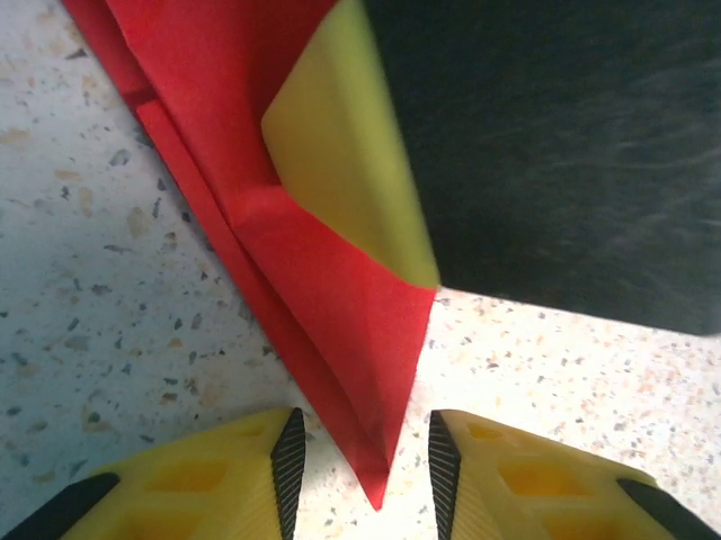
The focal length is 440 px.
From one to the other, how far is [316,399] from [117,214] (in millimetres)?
54

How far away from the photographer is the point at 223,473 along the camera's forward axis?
7.1 centimetres

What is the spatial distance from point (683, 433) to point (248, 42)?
19.5 centimetres

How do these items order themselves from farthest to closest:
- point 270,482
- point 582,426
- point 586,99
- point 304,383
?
point 582,426 → point 304,383 → point 270,482 → point 586,99

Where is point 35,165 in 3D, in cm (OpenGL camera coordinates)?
(-5.3, 1.7, -7.0)

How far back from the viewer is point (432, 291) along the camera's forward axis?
105 mm

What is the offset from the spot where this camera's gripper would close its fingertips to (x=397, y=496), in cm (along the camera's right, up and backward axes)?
(0.8, -2.3, -1.7)

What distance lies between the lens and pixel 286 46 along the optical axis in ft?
0.276

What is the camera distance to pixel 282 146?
0.073 meters

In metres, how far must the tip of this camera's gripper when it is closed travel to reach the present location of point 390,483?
0.026

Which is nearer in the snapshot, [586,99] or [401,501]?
[586,99]

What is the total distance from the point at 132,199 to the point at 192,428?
0.149 feet

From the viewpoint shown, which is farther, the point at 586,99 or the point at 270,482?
the point at 270,482

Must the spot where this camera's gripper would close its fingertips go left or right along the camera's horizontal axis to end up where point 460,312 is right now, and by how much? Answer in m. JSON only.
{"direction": "right", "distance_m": 0.024}

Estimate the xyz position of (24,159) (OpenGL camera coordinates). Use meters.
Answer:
(-0.054, 0.018, -0.069)

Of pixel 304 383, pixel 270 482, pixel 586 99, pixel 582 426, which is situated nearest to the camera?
pixel 586 99

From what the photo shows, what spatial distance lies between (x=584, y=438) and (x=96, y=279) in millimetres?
143

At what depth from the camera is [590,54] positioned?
0.039m

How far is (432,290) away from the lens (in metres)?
0.105

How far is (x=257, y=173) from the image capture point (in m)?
0.085

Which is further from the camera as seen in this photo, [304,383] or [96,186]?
[304,383]

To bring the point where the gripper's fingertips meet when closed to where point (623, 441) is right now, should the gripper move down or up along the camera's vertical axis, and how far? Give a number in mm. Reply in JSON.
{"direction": "down", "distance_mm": 25}

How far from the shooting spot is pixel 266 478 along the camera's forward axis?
6.5cm

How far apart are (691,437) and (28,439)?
20.9 centimetres

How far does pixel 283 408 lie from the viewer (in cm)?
8.7

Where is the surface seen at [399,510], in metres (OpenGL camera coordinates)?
(0.010, -0.062, -0.111)
